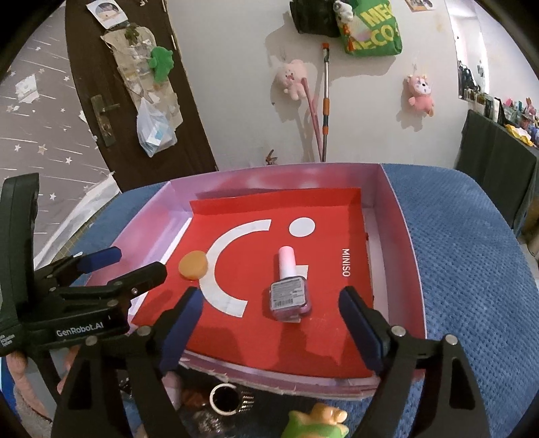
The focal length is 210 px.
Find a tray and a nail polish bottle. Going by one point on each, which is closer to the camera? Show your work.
Tray: at (401, 236), depth ≈ 14.1 cm
Nail polish bottle: at (289, 290), depth ≈ 17.3 cm
Depths: 14.1 < 17.3
Closer: tray
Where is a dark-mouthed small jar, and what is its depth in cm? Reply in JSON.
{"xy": [225, 399], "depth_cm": 11.0}
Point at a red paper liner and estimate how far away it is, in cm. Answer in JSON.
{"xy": [330, 236], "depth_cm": 23.1}
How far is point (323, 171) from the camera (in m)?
0.238
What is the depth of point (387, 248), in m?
0.180
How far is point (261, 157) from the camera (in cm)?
138.7
